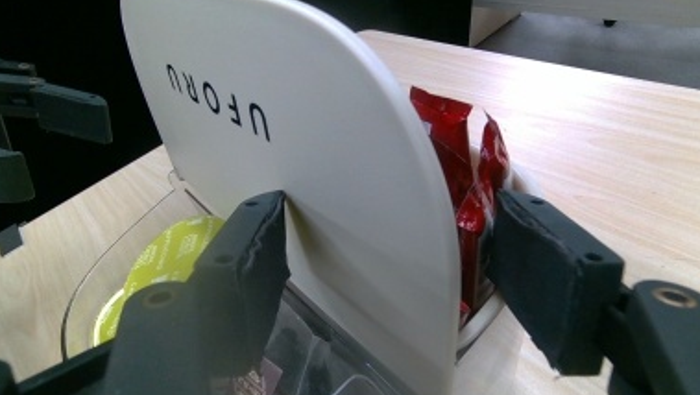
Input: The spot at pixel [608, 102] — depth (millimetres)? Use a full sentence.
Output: The spot at pixel [608, 102] sits 366 mm from the camera.
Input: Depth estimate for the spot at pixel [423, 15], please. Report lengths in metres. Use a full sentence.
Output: In camera coordinates, the spot at pixel [423, 15] has a depth of 1.128 m.
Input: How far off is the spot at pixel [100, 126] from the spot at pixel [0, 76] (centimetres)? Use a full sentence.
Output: In the real scene, the spot at pixel [0, 76] and the spot at pixel [100, 126] are separated by 6.0 cm, point to point.
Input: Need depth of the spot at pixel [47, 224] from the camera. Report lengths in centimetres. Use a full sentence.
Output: The spot at pixel [47, 224] lies at roughly 42.9 cm from the camera.
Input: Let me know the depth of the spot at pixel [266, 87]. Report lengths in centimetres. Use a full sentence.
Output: The spot at pixel [266, 87] is at a depth of 7.5 cm.
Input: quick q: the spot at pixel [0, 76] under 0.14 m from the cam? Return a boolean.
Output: False
